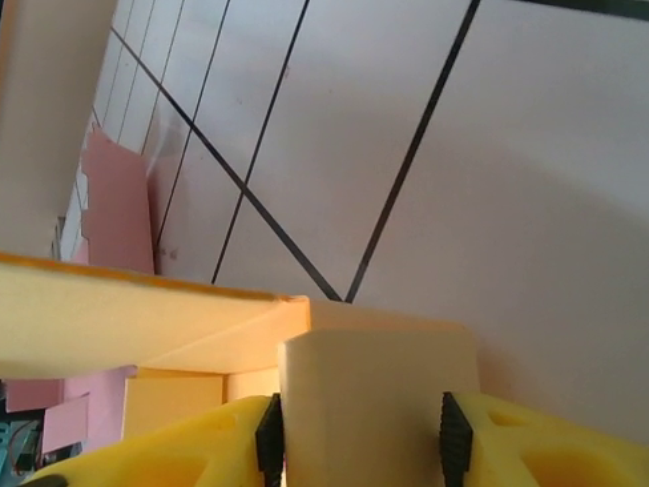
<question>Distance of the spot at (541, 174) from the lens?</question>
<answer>approx. 0.112 metres</answer>
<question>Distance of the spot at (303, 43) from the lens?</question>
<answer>approx. 0.213 metres</answer>
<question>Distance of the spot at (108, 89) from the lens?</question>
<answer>approx. 0.590 metres</answer>
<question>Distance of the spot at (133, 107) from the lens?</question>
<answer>approx. 0.465 metres</answer>
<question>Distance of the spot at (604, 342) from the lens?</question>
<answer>approx. 0.096 metres</answer>
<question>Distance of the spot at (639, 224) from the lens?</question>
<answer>approx. 0.093 metres</answer>
